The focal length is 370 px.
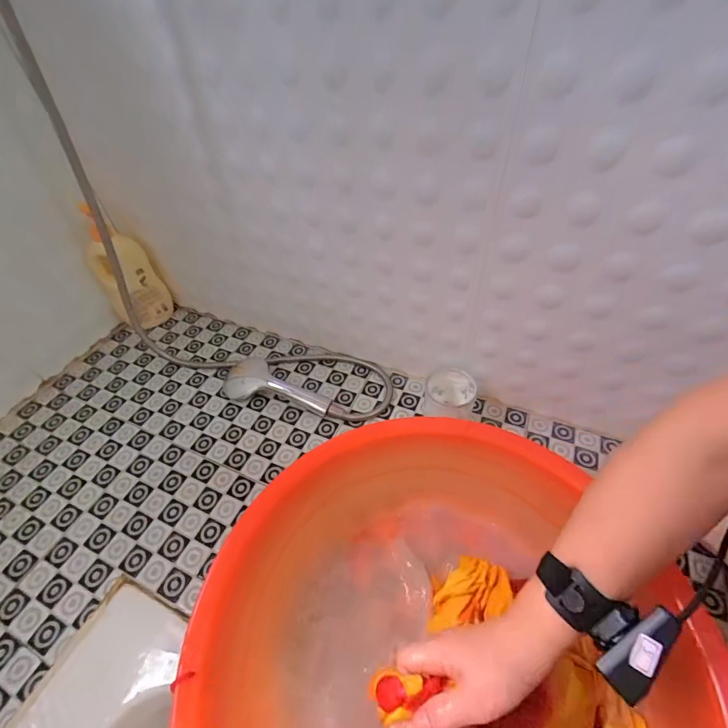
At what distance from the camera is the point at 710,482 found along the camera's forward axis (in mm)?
258

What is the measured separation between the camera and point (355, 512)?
51.9 centimetres

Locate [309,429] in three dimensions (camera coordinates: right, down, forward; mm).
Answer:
(-95, 114, 648)

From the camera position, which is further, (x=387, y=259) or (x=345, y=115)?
(x=387, y=259)

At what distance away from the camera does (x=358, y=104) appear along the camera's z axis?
1.322ft

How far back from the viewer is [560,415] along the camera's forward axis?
0.603 metres

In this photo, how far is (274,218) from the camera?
587mm

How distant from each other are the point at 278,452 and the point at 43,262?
0.586 metres

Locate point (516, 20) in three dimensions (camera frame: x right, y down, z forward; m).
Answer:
(0.118, -0.265, 0.289)

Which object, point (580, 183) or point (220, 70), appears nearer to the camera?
point (580, 183)

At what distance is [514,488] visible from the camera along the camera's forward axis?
488 mm

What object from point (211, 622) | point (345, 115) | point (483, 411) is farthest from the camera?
point (483, 411)

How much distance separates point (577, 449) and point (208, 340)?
72.0cm

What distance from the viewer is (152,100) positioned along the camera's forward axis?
53.9cm

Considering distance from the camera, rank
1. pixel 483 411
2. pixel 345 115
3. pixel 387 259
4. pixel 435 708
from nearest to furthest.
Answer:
pixel 435 708, pixel 345 115, pixel 387 259, pixel 483 411

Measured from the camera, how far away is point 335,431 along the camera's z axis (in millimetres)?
640

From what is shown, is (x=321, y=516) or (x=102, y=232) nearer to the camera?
(x=321, y=516)

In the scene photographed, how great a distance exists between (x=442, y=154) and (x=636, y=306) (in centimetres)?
28.4

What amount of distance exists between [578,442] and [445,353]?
0.251 meters

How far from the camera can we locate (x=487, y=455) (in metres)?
0.489

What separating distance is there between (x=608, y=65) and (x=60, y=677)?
0.830m

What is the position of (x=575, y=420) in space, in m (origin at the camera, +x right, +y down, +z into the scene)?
(0.336, 0.090, 0.594)

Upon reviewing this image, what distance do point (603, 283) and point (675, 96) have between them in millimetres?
181
